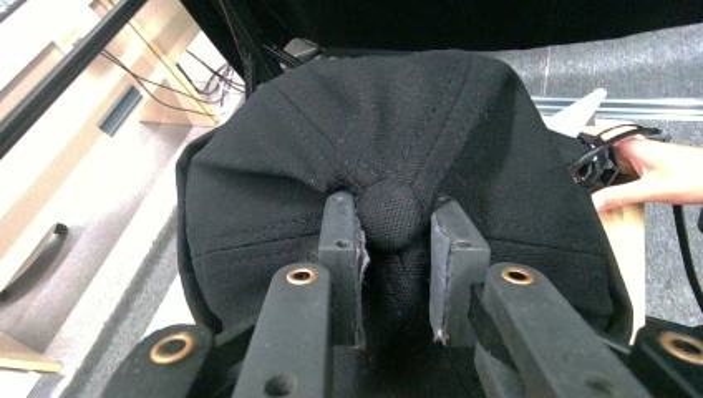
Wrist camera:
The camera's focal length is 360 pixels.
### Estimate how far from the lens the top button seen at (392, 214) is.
Approximately 0.095 m.

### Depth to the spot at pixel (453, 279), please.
Approximately 0.080 m.

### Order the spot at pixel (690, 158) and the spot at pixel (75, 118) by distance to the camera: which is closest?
The spot at pixel (690, 158).

